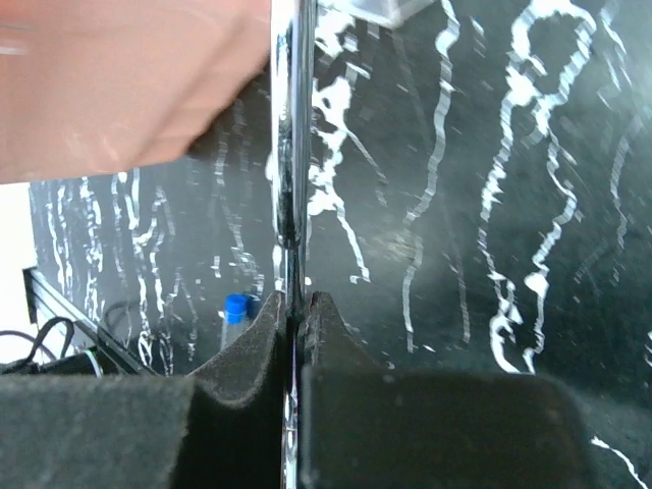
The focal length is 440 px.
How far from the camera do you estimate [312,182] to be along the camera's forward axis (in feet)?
0.761

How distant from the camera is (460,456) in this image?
0.030 m

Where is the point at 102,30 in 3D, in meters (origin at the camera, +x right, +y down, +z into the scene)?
(-0.080, -0.077, 0.157)

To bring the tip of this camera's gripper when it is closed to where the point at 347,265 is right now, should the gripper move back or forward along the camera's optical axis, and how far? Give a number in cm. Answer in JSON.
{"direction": "forward", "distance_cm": 7.4}

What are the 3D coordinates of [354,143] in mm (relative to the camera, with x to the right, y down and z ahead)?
(13, -48, 209)

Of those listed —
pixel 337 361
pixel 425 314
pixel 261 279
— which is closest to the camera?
pixel 337 361

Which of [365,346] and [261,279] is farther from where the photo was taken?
[261,279]

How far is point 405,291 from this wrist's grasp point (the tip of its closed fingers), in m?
0.068

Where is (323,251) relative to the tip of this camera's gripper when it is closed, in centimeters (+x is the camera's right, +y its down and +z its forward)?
(0.7, -1.5, 8.4)

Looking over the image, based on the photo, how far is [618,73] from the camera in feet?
0.439

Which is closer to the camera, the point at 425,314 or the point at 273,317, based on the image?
the point at 273,317

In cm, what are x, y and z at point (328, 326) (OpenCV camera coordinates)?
(0.1, 2.0, 10.6)

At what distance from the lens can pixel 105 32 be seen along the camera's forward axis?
159 millimetres

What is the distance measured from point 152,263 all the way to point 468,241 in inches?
11.51

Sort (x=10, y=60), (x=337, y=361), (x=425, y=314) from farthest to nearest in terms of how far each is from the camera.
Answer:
(x=425, y=314), (x=10, y=60), (x=337, y=361)

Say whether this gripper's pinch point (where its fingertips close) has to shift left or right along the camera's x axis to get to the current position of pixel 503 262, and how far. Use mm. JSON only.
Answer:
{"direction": "right", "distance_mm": 76}

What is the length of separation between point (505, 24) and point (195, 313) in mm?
282

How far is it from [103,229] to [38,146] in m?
0.257

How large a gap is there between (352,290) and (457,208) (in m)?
0.071

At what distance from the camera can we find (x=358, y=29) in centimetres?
19.8

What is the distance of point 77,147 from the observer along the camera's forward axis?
0.232 meters

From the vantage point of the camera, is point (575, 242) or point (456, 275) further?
point (456, 275)

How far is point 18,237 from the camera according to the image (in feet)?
2.266

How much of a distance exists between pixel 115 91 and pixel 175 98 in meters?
0.034

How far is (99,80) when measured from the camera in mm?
184

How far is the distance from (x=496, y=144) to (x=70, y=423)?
0.532ft

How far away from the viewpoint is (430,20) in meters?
0.173
